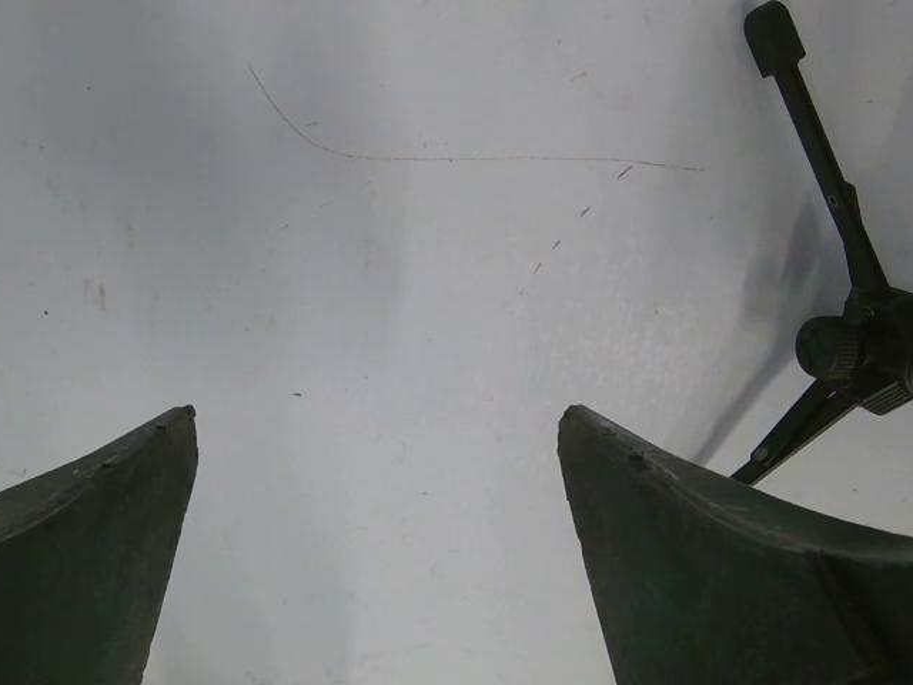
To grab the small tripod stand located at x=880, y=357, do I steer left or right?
right
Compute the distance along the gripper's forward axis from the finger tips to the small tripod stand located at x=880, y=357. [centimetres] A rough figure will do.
4
